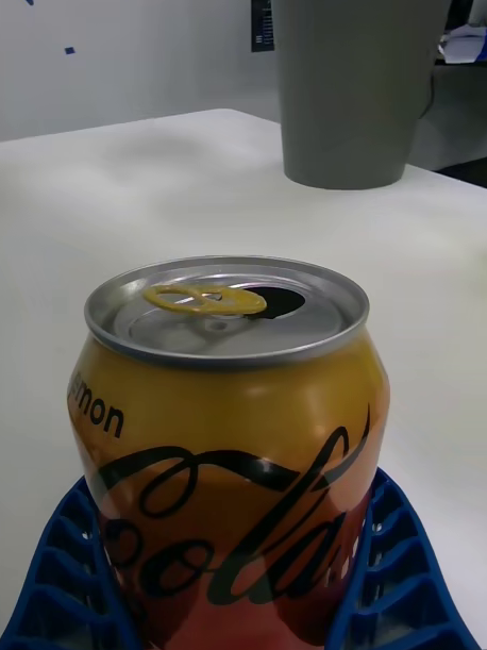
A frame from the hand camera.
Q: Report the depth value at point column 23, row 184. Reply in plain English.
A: From the lens, point column 23, row 184 is about 58.6 cm away.
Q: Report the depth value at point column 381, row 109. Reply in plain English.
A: From the lens, point column 381, row 109 is about 45.4 cm away.
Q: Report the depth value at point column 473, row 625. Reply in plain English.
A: From the lens, point column 473, row 625 is about 14.7 cm away.
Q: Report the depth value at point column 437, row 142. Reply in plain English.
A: From the lens, point column 437, row 142 is about 239.3 cm away.
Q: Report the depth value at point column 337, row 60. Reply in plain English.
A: From the lens, point column 337, row 60 is about 42.9 cm away.
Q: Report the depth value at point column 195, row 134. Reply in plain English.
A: From the lens, point column 195, row 134 is about 79.8 cm away.
